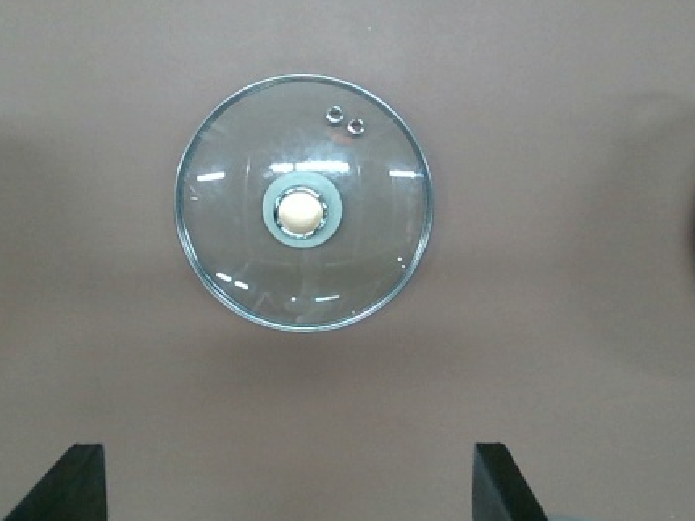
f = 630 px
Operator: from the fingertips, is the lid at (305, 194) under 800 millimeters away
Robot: yep
